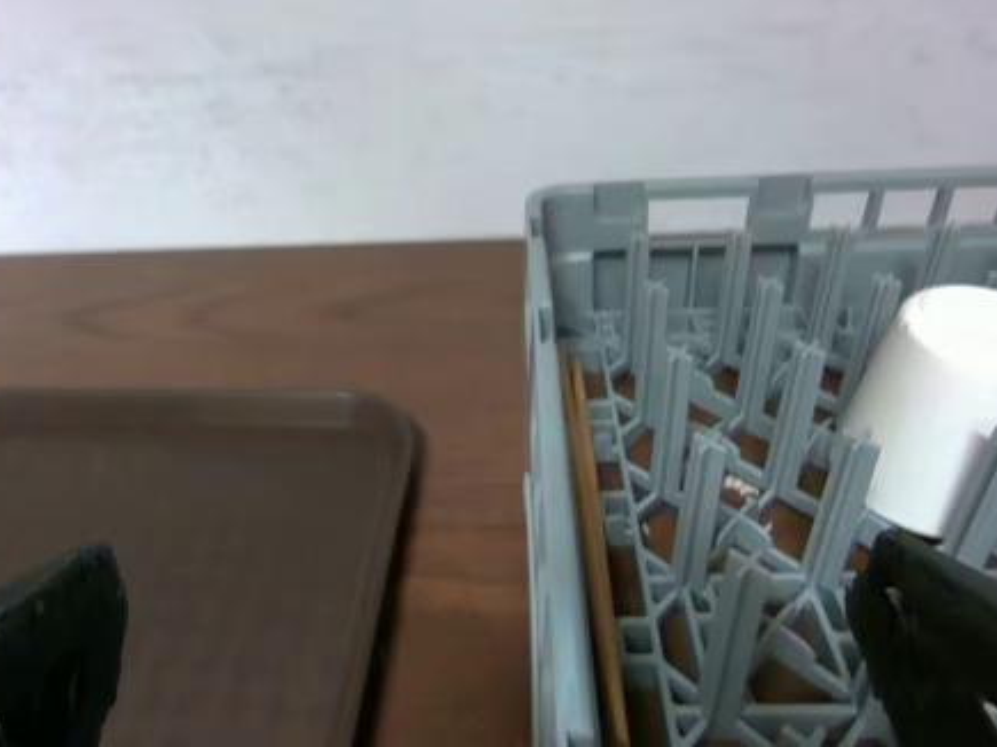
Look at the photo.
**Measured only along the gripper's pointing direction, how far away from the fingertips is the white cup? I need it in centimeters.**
about 16.7 cm

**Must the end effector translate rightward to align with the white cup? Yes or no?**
yes

